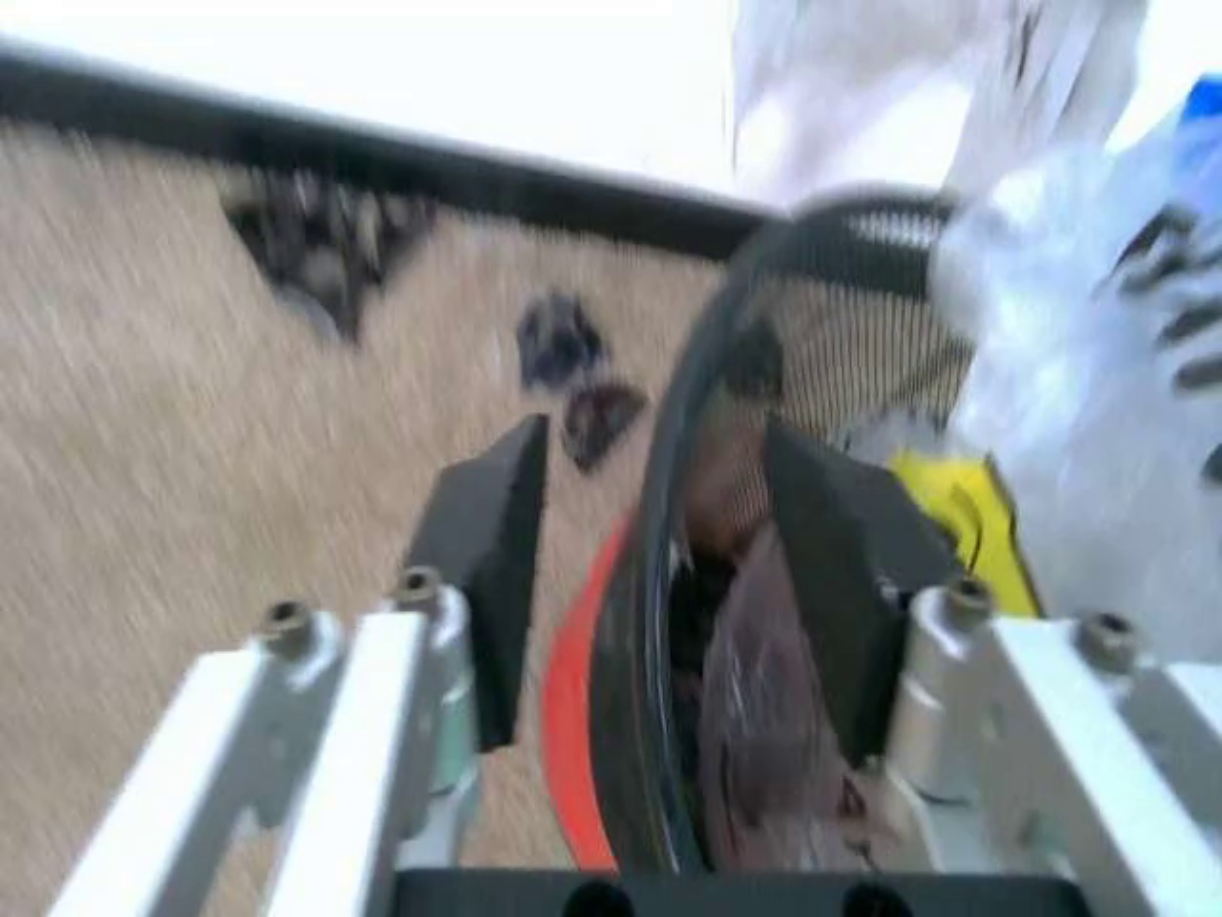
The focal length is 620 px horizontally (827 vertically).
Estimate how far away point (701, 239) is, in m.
0.497
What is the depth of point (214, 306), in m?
0.382
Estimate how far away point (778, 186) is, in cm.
46.4
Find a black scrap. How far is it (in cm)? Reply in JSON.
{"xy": [604, 409], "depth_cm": 45.0}
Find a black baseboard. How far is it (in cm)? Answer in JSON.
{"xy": [58, 94], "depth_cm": 36.1}
